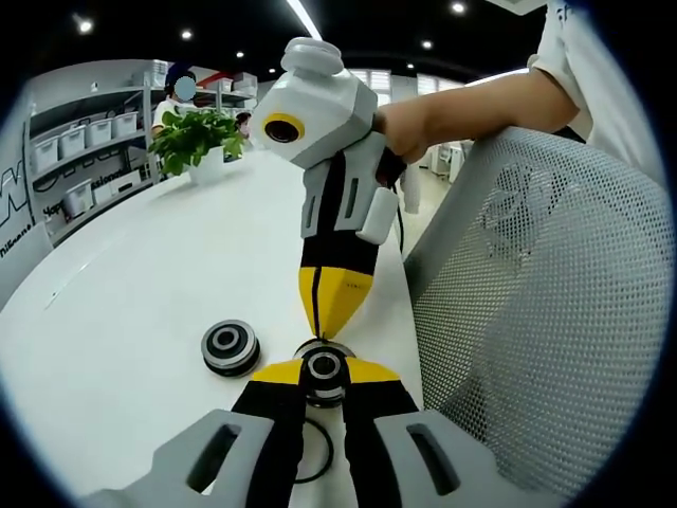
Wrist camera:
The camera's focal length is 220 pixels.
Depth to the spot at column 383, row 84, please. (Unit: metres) approx. 4.27 metres
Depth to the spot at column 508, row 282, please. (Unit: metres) approx. 0.12 metres
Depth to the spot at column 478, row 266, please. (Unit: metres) approx. 0.16 metres
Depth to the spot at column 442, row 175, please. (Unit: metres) approx. 4.43 metres
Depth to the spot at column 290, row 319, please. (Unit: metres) approx. 0.18 metres
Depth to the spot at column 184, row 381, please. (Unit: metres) approx. 0.12 metres
